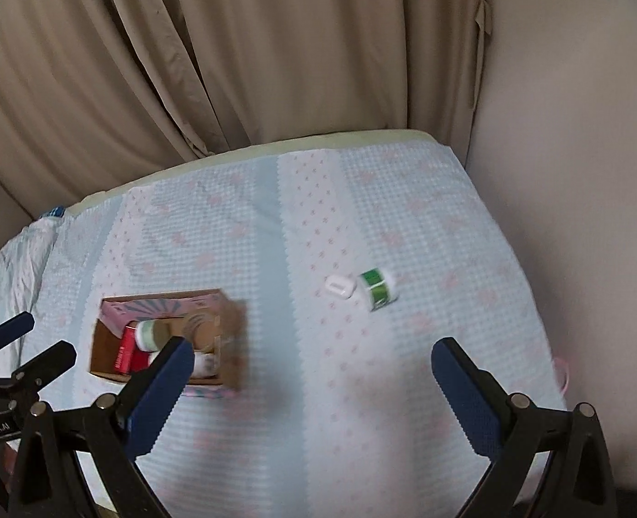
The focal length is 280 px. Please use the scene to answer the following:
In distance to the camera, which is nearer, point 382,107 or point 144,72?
point 144,72

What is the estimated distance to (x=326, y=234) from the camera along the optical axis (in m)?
0.619

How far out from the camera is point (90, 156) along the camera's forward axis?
30.04 inches

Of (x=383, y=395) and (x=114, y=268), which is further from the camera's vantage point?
(x=114, y=268)

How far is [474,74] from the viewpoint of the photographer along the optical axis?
0.634m

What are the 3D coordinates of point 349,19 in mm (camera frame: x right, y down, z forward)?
(87, -637, 545)

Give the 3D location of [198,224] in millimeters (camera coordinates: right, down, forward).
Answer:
(-308, -90, 678)

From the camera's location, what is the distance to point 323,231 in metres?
0.625

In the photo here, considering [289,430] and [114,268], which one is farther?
[114,268]

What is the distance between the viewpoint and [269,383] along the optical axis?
1.513ft

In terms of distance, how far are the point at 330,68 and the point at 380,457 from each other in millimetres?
910

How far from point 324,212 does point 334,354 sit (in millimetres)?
326

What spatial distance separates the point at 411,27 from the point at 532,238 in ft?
2.284

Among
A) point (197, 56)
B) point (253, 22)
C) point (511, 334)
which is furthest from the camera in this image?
point (197, 56)

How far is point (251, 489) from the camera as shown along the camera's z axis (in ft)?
1.141

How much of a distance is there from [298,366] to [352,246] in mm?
272

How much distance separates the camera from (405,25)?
0.567m

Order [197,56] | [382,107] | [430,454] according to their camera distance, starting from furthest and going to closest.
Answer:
[382,107] > [197,56] > [430,454]

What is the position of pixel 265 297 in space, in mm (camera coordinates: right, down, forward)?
(-105, 77, 555)

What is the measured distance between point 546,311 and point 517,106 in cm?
56.4

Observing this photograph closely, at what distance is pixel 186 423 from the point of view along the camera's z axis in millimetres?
418

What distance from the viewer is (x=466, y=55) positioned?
58.3cm

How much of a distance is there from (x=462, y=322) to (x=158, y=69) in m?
1.000
